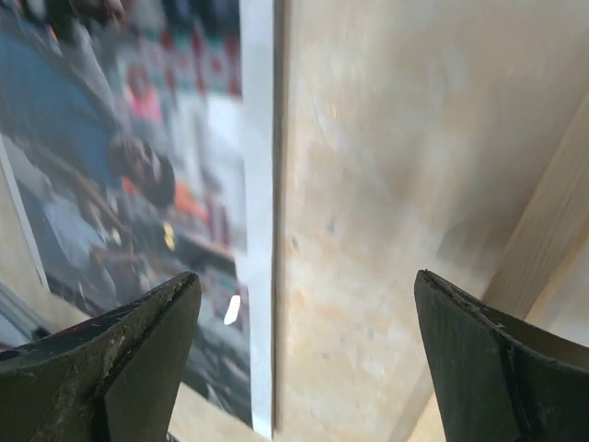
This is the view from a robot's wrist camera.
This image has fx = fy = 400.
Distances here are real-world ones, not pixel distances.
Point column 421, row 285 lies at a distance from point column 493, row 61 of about 77 mm.
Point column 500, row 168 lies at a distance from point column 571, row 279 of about 45 mm.
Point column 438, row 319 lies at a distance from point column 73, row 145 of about 267 mm.
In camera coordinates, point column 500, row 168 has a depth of 129 mm.
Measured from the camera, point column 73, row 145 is 281 mm away.
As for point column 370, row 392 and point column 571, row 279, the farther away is point column 370, row 392.
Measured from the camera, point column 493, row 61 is 119 mm away.
